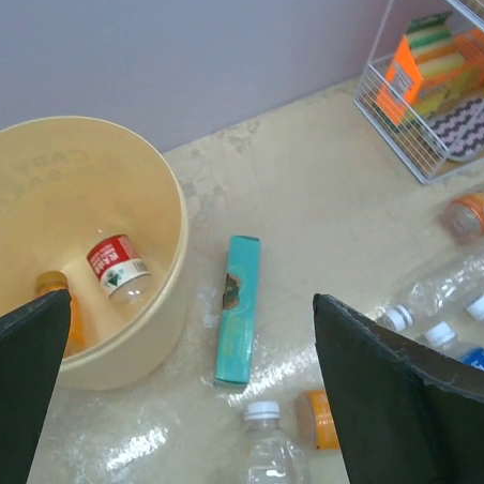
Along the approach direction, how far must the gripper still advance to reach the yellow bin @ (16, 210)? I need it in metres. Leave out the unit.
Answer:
0.247
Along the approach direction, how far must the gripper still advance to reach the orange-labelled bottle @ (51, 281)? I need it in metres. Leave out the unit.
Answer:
0.227
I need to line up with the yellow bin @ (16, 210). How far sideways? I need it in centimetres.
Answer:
20.9 left
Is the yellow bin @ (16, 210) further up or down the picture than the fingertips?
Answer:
up
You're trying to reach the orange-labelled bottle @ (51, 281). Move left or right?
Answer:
left
